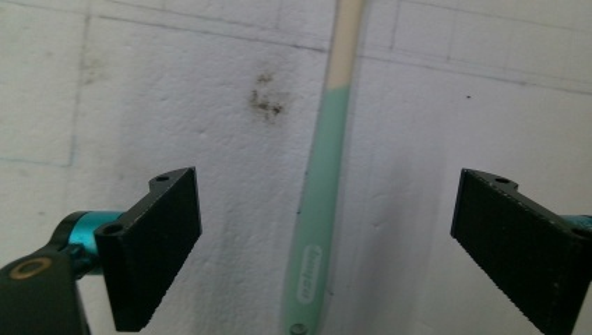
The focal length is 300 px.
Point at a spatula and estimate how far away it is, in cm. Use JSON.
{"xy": [317, 231], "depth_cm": 12.8}
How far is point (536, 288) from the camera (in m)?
0.066
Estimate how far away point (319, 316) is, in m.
0.130
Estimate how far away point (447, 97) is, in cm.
12.5
